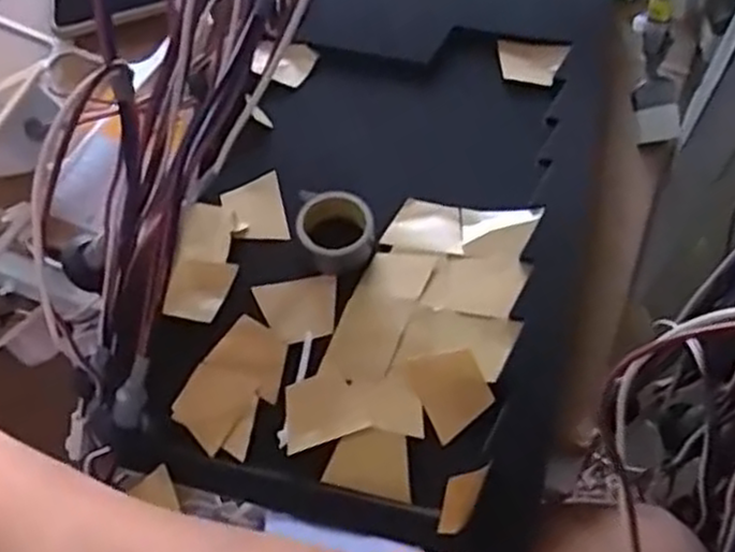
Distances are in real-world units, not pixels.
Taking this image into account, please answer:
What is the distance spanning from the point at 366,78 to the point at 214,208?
124 millimetres

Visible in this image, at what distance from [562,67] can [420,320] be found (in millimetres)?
180

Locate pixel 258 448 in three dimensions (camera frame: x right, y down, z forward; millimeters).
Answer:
(-53, 83, 373)

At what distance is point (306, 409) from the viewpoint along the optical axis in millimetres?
370

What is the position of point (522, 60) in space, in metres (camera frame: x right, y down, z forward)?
(0.091, -0.126, 0.453)

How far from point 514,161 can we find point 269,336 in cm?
15.9

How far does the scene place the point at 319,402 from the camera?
37.0 cm

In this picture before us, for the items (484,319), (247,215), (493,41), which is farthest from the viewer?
(493,41)

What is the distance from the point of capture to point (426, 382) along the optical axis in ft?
1.194

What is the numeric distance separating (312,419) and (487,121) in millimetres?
190

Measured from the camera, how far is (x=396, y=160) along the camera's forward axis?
42.6 centimetres

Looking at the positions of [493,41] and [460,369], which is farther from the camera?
[493,41]

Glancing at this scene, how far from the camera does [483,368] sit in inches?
14.13

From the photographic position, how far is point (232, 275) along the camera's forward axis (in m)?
0.391

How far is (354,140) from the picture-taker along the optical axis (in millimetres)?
435

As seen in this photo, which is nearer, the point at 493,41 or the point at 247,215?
the point at 247,215

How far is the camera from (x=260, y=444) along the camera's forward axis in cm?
37.3

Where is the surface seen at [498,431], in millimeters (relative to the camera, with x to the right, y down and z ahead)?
(59, 70, 349)

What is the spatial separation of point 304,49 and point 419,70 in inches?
2.77

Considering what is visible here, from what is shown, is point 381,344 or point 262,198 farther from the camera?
point 262,198

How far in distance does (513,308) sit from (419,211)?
0.079m

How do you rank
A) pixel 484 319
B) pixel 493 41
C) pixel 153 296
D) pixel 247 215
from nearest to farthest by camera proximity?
1. pixel 153 296
2. pixel 484 319
3. pixel 247 215
4. pixel 493 41

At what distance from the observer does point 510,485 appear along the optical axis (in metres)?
0.349
